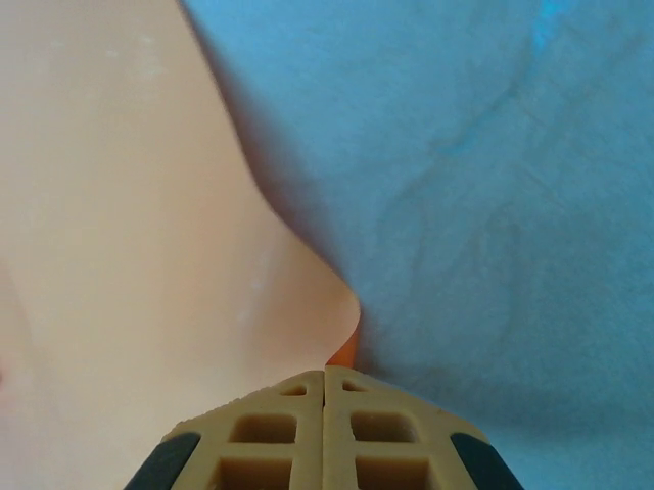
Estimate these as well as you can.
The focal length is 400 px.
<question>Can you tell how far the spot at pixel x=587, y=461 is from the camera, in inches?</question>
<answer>Roughly 3.2 in.</answer>
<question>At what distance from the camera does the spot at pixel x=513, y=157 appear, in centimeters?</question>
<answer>Approximately 7.1 cm.</answer>
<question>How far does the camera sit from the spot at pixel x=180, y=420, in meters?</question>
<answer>Roughly 0.133 m.</answer>
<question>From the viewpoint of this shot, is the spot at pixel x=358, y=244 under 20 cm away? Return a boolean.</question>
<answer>True</answer>
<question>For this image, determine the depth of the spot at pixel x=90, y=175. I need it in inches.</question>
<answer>4.6 in from the camera.</answer>
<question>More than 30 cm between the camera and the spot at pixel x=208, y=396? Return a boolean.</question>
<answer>False</answer>
